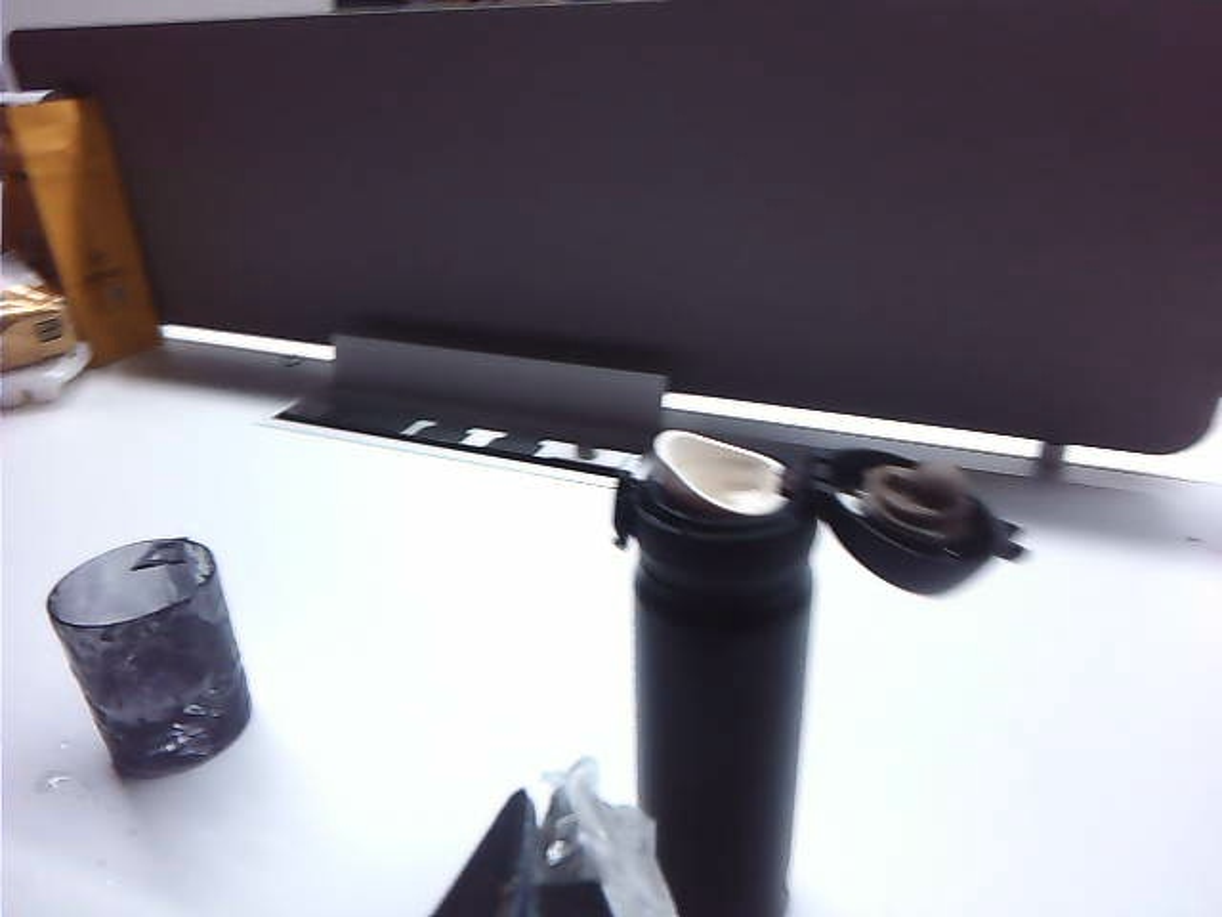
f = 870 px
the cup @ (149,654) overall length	12.0 centimeters
